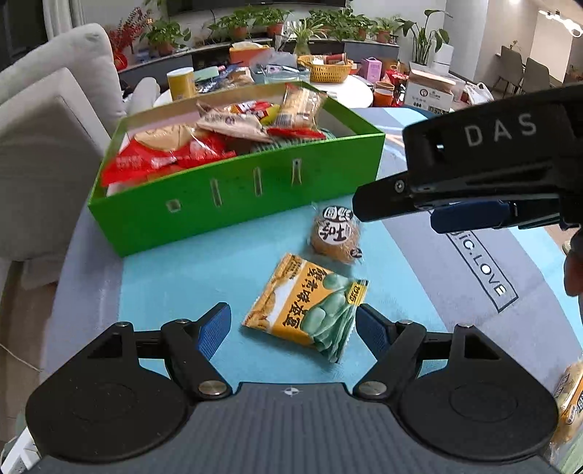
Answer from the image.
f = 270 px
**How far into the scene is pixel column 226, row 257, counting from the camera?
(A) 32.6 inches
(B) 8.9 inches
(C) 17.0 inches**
(B) 8.9 inches

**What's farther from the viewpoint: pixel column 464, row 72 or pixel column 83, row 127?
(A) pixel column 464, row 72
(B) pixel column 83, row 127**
(A) pixel column 464, row 72

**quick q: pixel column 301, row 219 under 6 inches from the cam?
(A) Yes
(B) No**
(B) No

